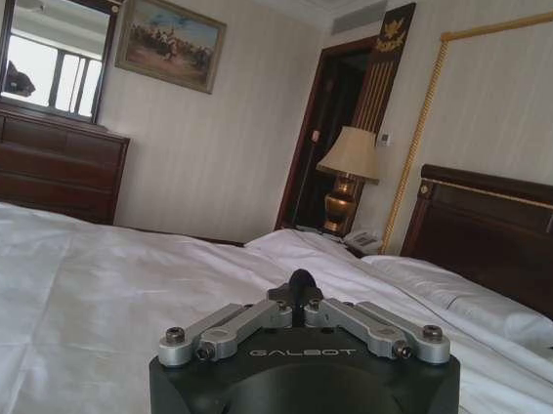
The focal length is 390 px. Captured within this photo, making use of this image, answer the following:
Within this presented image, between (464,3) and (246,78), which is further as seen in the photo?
(246,78)

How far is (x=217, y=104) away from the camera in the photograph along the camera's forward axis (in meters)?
3.400

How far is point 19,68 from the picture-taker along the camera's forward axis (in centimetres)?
270.2

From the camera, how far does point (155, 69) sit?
311.4cm

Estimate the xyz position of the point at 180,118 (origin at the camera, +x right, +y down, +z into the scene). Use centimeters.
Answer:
(-82.9, -76.1, 329.4)

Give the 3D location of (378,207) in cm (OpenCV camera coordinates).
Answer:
(68.6, 0.4, 260.5)

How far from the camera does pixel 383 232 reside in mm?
2521

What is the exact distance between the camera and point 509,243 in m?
1.755

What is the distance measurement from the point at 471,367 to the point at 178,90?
302.0cm

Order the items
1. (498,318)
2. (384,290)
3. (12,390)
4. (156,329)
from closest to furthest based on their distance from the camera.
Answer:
(12,390) → (156,329) → (384,290) → (498,318)

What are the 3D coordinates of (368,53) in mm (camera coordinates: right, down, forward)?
(742, -1240, 3101)

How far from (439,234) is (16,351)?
1.980m

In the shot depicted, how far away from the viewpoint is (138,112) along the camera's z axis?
3.146m

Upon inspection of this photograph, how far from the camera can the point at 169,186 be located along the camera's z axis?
3.389m

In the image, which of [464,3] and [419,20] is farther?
[419,20]

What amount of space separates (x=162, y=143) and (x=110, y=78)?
63.7cm

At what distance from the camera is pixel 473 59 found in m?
2.143

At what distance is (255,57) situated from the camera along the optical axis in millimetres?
3442

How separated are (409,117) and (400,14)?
2.657ft

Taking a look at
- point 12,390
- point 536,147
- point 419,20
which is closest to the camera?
point 12,390

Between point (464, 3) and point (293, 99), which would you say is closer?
point (464, 3)

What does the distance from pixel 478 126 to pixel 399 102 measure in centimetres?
67.6

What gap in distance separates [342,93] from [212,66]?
3.954ft
